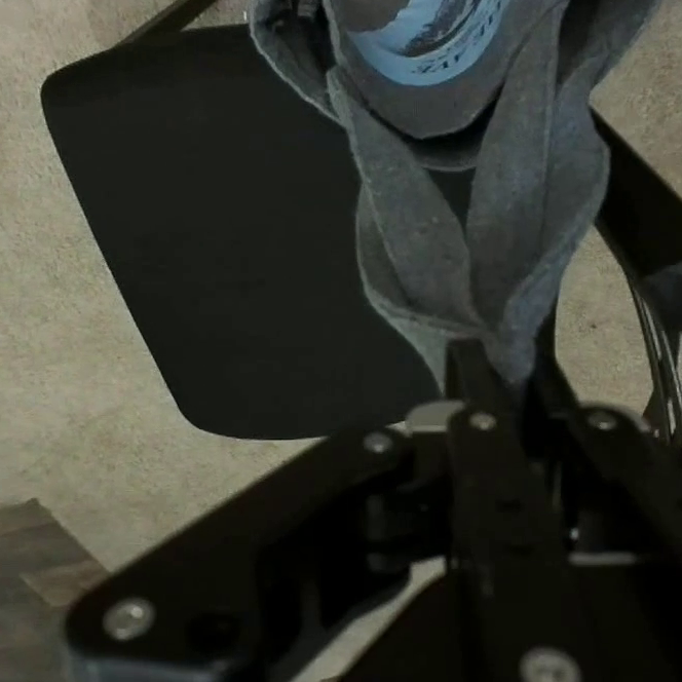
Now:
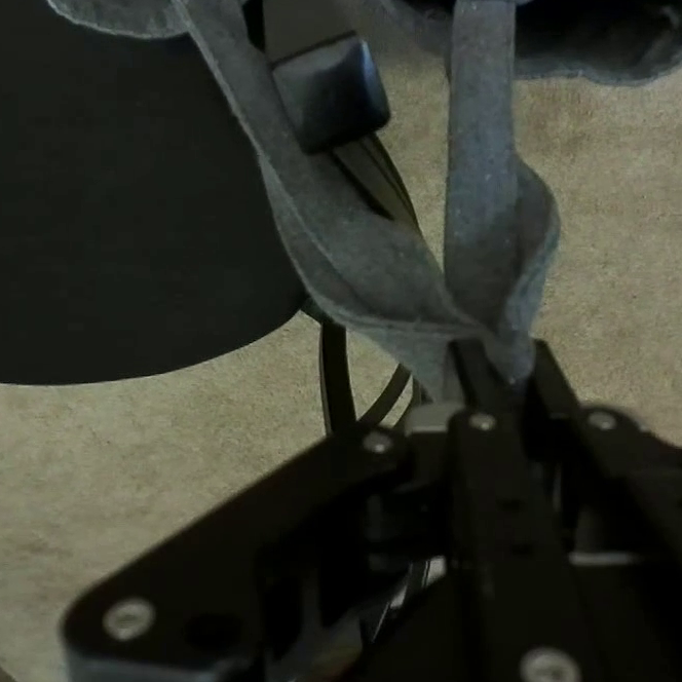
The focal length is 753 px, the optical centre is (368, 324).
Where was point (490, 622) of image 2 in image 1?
on the gripper
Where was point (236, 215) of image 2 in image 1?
hidden
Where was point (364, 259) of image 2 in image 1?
moved
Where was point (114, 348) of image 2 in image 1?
[342, 405]
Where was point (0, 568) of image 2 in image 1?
hidden
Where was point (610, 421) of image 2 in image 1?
on the gripper
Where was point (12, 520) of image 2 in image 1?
hidden
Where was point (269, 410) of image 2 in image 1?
hidden
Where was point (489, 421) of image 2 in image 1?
on the gripper
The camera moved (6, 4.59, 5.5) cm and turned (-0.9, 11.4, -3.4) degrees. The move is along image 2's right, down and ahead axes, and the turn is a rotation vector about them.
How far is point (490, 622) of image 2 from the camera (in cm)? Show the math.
Same point in image 1: it moves with the camera, so can't triangulate
Estimated depth: about 7.5 cm
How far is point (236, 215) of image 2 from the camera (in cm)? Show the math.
Same point in image 1: hidden, so can't triangulate
Estimated depth: about 67.9 cm
